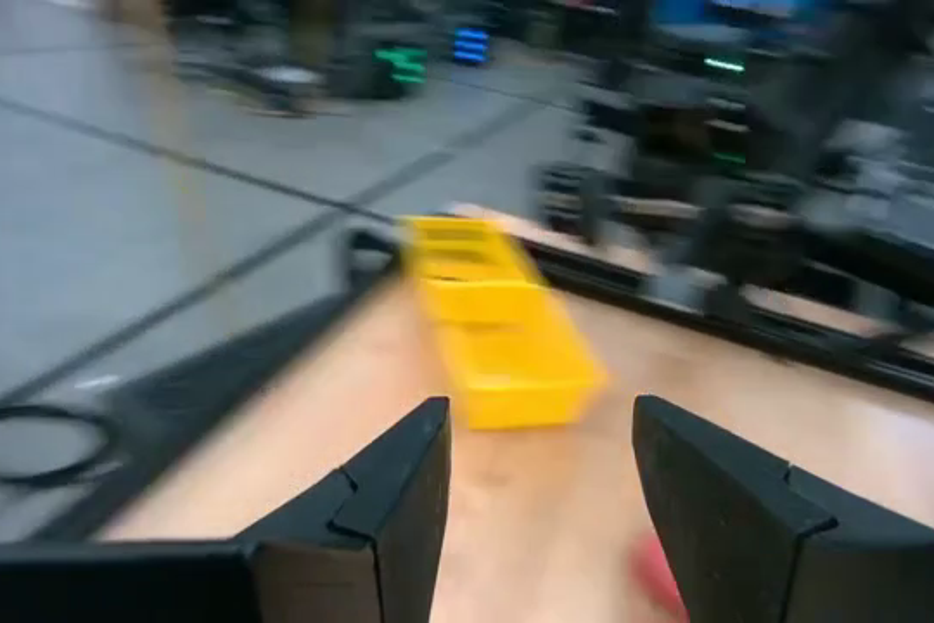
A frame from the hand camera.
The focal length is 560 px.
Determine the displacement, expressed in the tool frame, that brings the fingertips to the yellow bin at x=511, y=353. Right: 1.2 cm, down: 16.6 cm, forward: 40.8 cm
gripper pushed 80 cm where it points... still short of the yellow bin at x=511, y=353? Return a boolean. False
